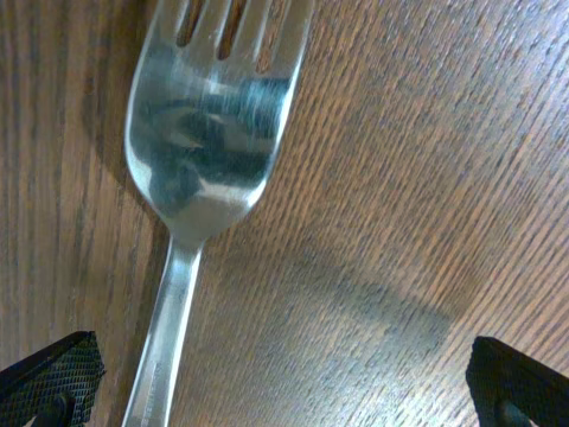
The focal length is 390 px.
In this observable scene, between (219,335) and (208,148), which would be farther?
(219,335)

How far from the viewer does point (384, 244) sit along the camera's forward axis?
9.3 cm

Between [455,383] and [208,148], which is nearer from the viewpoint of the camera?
[208,148]

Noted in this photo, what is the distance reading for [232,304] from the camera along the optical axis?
10.3 cm

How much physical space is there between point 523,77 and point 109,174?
9.0 cm

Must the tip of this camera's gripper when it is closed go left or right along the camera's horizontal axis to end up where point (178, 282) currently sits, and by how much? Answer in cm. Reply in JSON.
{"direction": "left", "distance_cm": 2.7}

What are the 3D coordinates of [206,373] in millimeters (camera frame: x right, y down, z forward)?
(-23, 48, 114)

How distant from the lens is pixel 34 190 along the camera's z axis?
90 millimetres

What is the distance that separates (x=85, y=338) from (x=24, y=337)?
3.8 centimetres

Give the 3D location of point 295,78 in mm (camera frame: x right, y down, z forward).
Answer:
(2, -27, 77)

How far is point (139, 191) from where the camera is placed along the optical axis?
9.0 cm

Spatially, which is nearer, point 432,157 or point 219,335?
point 432,157

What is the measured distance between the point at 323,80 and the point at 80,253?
7.4 cm

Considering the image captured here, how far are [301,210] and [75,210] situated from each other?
0.055 meters

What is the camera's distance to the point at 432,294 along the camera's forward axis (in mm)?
99

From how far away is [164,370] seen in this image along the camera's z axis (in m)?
0.113

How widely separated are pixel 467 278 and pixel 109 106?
9.3 cm

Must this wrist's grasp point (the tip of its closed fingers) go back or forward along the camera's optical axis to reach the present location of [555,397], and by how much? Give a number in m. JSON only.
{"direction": "back", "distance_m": 0.029}

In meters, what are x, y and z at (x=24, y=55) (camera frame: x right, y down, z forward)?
(-0.053, -0.032, 0.077)

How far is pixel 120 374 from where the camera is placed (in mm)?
116

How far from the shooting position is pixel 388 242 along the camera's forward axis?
0.093m

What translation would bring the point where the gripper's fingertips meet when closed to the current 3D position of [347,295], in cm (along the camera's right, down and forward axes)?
(1.7, -1.3, 0.5)

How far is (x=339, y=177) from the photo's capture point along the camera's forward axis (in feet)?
0.281

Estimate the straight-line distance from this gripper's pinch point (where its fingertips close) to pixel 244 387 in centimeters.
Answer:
3.0

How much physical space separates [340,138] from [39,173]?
7.0 centimetres
